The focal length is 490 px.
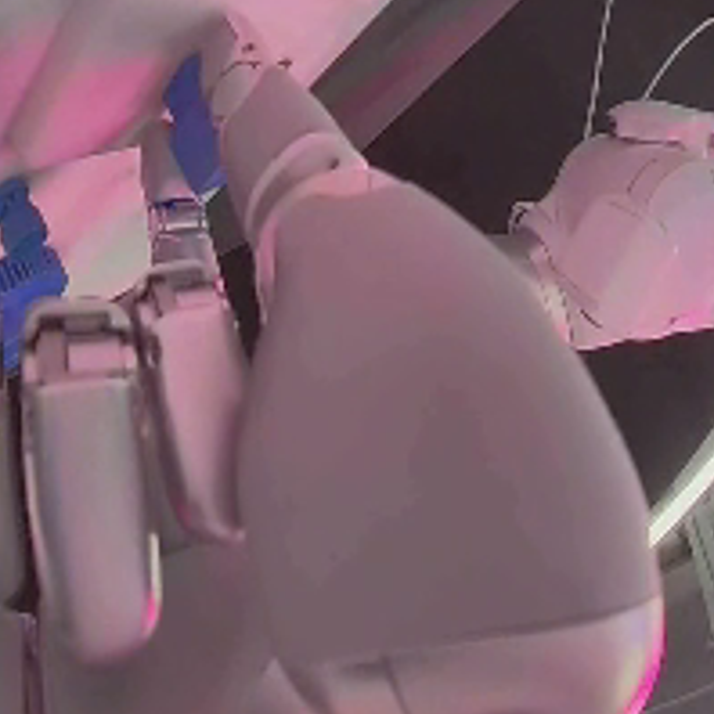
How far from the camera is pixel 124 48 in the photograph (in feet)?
0.301

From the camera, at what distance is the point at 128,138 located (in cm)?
12.4

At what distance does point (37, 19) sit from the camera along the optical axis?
6.9 centimetres

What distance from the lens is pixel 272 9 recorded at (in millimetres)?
125

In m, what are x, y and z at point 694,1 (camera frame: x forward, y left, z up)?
(0.492, -0.465, 0.346)

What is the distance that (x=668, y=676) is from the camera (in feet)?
7.272

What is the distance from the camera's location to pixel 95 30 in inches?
3.14

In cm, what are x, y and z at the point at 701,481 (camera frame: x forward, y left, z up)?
(198.7, -159.7, -51.8)

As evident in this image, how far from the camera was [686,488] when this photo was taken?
200.4cm

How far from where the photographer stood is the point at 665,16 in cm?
51.2

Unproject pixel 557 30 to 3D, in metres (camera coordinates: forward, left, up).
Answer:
(0.557, -0.277, 0.331)

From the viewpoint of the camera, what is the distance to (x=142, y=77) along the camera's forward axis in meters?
0.106
